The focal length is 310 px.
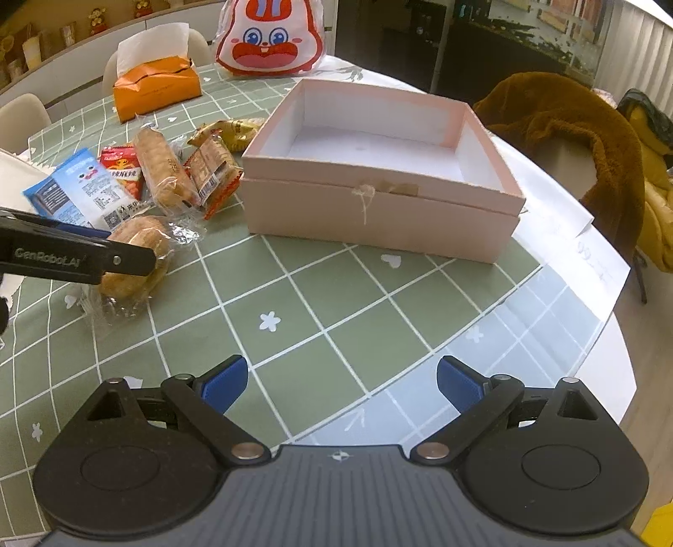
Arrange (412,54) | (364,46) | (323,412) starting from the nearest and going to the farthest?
(323,412), (412,54), (364,46)

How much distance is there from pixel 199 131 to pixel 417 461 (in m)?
0.344

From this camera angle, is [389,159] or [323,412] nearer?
[323,412]

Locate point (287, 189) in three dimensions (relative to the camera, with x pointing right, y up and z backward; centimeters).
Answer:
(-3.5, 6.3, -20.0)

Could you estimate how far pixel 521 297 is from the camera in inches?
8.65

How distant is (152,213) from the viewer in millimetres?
228

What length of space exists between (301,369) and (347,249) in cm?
9.7

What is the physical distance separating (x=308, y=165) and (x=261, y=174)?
33 millimetres

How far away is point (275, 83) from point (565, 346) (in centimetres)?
56.4

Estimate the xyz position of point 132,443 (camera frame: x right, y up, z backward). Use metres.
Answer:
(-0.044, -0.034, -0.049)

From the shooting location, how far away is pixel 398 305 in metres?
0.208

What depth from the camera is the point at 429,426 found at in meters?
0.161

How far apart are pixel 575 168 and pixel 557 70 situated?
1384 millimetres

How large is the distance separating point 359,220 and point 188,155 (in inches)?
8.29

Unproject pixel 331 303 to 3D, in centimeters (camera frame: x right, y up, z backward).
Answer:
(-0.6, -1.2, -20.6)

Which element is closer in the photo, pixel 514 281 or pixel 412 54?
pixel 514 281

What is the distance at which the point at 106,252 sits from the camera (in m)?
0.137

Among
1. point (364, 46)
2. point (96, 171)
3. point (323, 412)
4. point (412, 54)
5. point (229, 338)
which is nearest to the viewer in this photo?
point (323, 412)

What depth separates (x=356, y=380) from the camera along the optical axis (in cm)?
17.6

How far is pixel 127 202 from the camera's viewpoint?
0.728 ft

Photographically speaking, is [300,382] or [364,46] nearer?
[300,382]

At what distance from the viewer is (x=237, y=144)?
298 millimetres

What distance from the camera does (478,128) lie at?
10.75 inches
